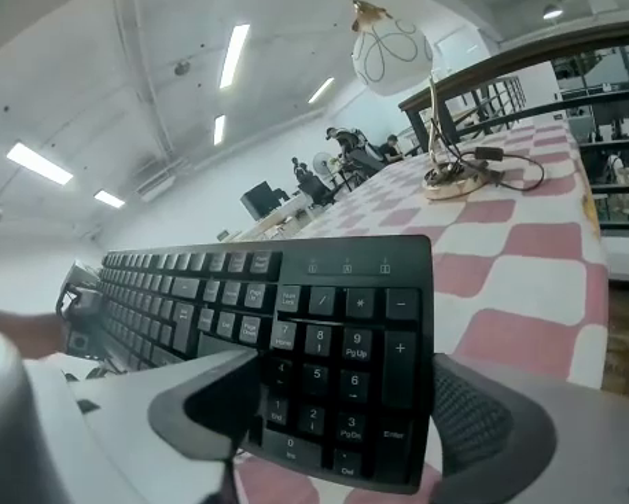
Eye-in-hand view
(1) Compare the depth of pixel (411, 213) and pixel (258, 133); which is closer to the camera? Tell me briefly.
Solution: Looking at pixel (411, 213) and pixel (258, 133), the camera sits closer to pixel (411, 213).
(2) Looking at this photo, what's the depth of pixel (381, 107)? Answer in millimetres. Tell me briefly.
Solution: From where the picture was taken, pixel (381, 107) is about 4990 mm away.
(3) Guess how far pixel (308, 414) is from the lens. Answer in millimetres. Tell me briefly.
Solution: From the viewpoint of this photo, pixel (308, 414) is 92 mm away.
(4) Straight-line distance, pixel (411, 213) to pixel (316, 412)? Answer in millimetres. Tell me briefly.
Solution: The actual distance between pixel (411, 213) and pixel (316, 412) is close to 389 mm.
